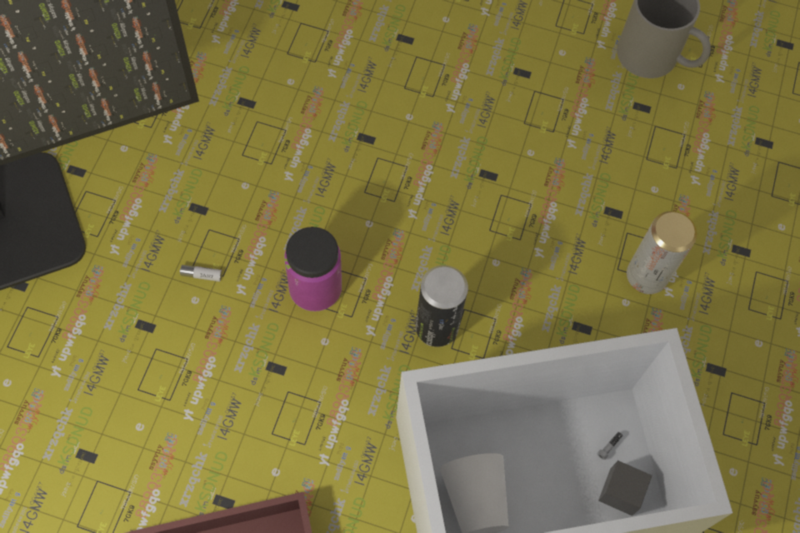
**Question:** what depth is the bolt at
**Answer:** roughly 4.2 feet

**Question:** From this vantage point, how far off is the can near <441, 305>?
**Answer:** roughly 3.9 feet

**Question:** What's the spatial distance between the battery near <201, 272> and the can near <441, 305>?
**Answer:** roughly 1.1 feet

